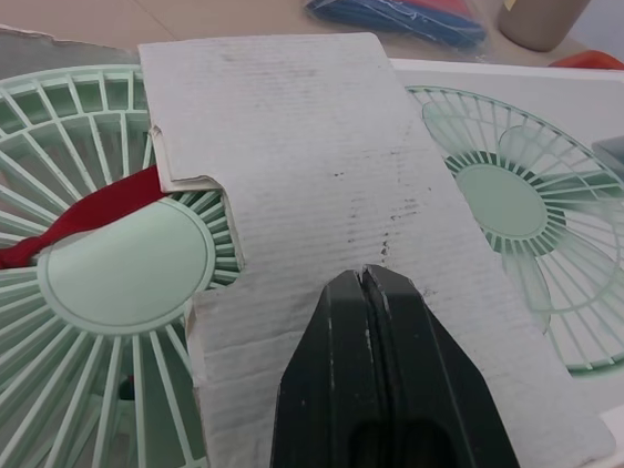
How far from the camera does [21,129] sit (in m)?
0.126

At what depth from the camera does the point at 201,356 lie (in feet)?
0.292

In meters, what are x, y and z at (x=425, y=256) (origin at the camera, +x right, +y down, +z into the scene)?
(0.030, 0.006, 0.114)

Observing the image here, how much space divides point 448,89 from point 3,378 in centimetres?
16.5

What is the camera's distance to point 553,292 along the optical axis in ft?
0.398

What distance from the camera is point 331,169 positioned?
12.4 cm

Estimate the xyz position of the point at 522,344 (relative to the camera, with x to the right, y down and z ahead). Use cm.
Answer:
(5.2, 2.7, 10.5)

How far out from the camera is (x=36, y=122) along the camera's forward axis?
0.129 metres

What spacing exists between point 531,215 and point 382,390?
0.099 meters

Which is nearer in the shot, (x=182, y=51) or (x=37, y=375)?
(x=37, y=375)

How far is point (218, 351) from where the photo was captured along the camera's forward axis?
0.090 meters

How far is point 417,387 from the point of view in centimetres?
6.1

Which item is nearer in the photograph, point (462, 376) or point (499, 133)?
point (462, 376)

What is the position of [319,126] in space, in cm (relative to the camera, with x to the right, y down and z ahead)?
(0.2, -3.2, 13.0)

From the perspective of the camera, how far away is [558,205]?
14.0 centimetres

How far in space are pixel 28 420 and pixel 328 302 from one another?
6.4 centimetres

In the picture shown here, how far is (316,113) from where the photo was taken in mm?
133

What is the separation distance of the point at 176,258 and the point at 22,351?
37 mm

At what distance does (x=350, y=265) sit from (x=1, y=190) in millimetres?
91

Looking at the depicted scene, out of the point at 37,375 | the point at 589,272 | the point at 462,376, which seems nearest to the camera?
the point at 462,376

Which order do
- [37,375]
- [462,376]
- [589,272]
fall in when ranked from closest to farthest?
[462,376]
[37,375]
[589,272]

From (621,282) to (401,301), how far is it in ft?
0.297

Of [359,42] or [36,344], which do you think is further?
[359,42]
